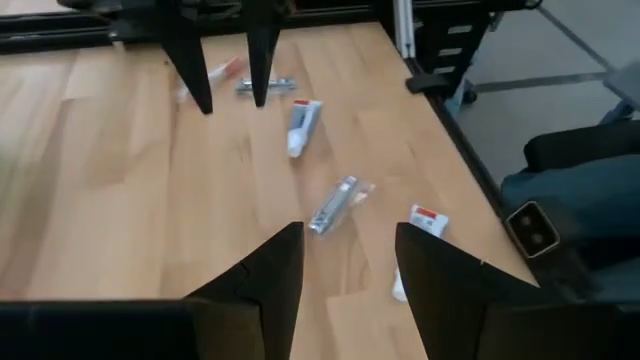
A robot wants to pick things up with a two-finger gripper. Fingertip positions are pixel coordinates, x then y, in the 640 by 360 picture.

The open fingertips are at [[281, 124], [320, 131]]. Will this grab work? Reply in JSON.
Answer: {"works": true}

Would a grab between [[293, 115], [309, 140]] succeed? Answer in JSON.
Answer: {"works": false, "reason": "too_narrow"}

